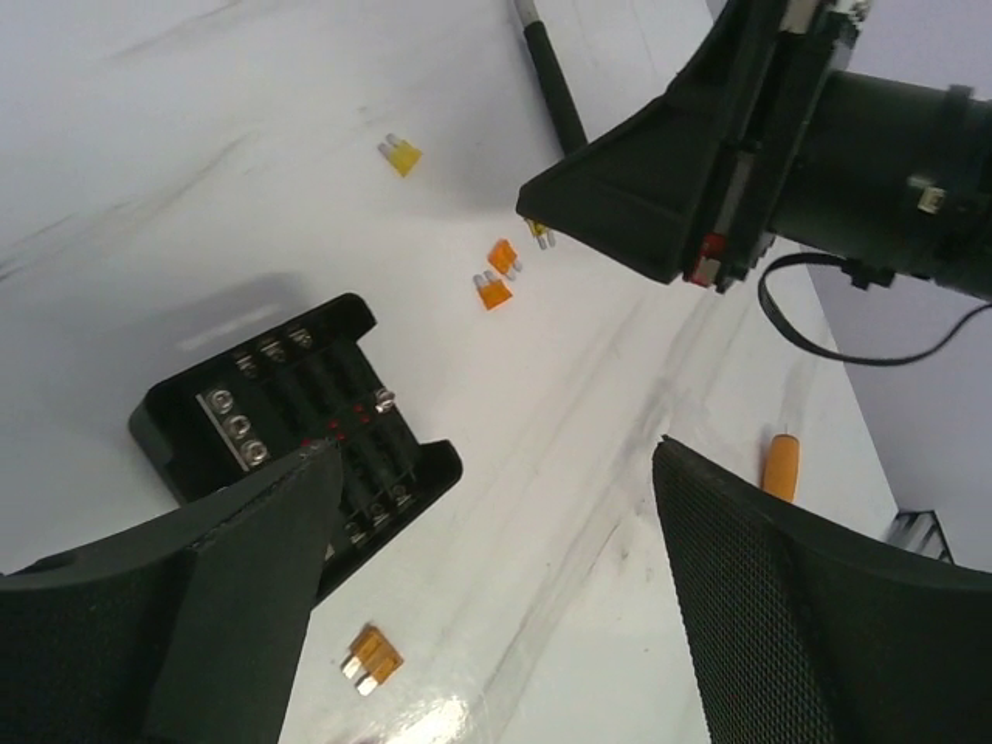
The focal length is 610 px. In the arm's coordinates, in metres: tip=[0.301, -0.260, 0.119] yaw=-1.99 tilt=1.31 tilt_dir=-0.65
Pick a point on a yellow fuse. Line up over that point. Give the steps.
Yellow fuse: at (397, 151)
Where the gripper would land: (292, 499)
Gap right in the picture ≈ 0.033 m
Gap up in the picture ≈ 0.179 m
Picture right, in the arm's axes = (cos(yaw), sin(yaw)) = (cos(-1.99), sin(-1.99)) = (-0.407, -0.913)
Picture up, in the arm's axes = (-sin(yaw), cos(yaw)) = (0.913, -0.407)
Move = gap right × picture right + gap up × picture up = 0.033 × (-0.407, -0.913) + 0.179 × (0.913, -0.407) = (0.150, -0.103) m
New position = tip + move = (0.301, -0.260) + (0.150, -0.103) = (0.451, -0.363) m
Distance to move = √(0.150² + (-0.103)²) = 0.182 m
Already lined up (within 0.02 m)? 0.182 ≥ 0.02, so no
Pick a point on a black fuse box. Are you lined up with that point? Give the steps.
Black fuse box: at (295, 386)
Where the gripper would land: (292, 499)
Gap right in the picture ≈ -0.013 m
Gap up in the picture ≈ 0.037 m
Picture right, in the arm's axes = (cos(yaw), sin(yaw)) = (cos(-1.99), sin(-1.99)) = (-0.407, -0.913)
Picture up, in the arm's axes = (-sin(yaw), cos(yaw)) = (0.913, -0.407)
Move = gap right × picture right + gap up × picture up = -0.013 × (-0.407, -0.913) + 0.037 × (0.913, -0.407) = (0.039, -0.003) m
New position = tip + move = (0.301, -0.260) + (0.039, -0.003) = (0.340, -0.263) m
Distance to move = √(0.039² + (-0.003)²) = 0.039 m
Lined up (within 0.02 m)? 0.039 ≥ 0.02, so no
